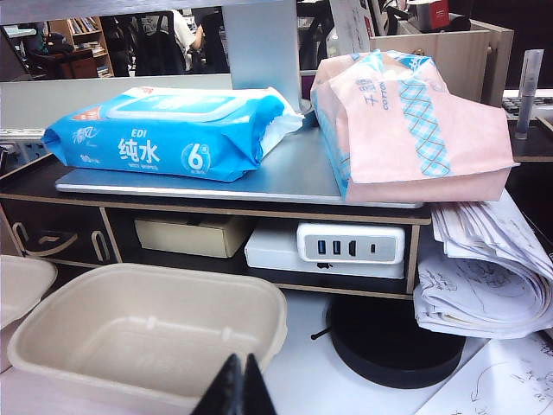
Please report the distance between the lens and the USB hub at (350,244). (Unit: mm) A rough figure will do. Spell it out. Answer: Two hundred eighty-eight millimetres
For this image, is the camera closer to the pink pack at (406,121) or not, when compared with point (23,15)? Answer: Yes
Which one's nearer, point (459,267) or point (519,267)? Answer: Point (519,267)
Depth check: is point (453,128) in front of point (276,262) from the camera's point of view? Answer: Yes
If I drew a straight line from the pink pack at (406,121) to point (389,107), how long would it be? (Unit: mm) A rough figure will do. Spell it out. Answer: Fifteen millimetres
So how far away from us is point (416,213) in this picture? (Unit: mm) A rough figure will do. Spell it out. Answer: Two hundred sixty-eight millimetres
